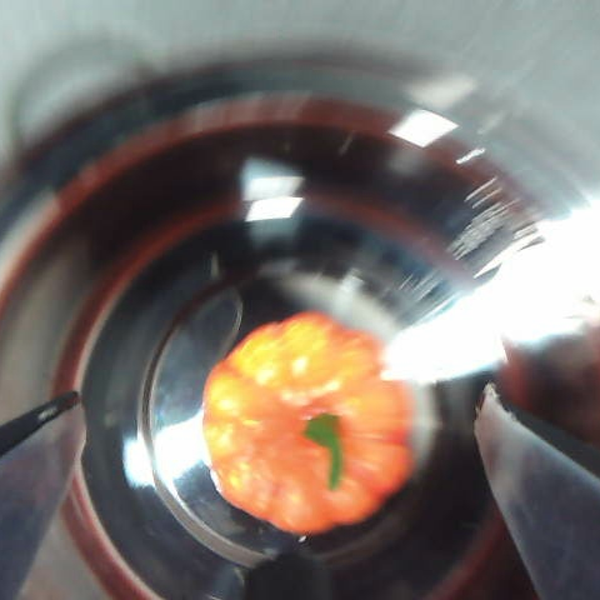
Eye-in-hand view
How far ahead, along the approach direction, is the pumpkin at (308, 421) from the gripper fingers? Tell me briefly.
Approx. 4.5 cm.

With a tolerance of 2 cm, is the gripper pointed at the pumpkin at (308, 421)?
No

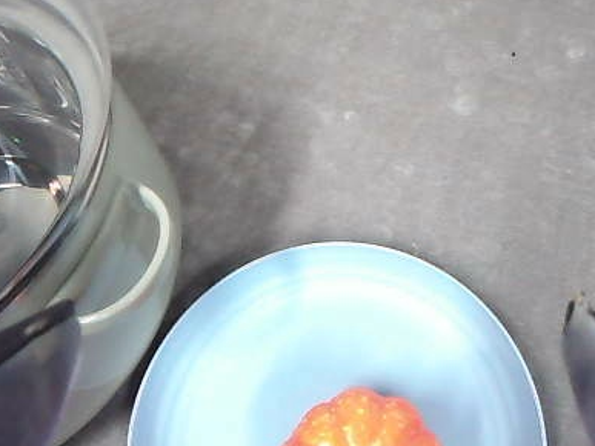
How far ahead, along the approach direction, is the plate at (234, 388) from the gripper fingers? Tell me briefly.
Approx. 19.1 cm.

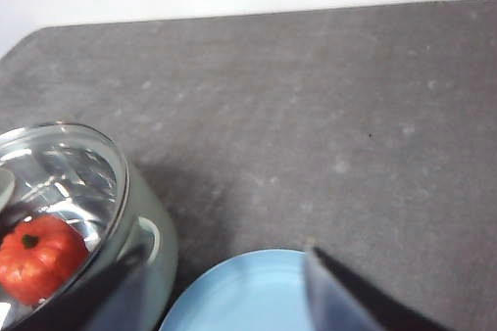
How far ahead, along the approach direction, is the plate at (239, 327) from the gripper fingers? Tell me briefly.
Approx. 20.5 cm.

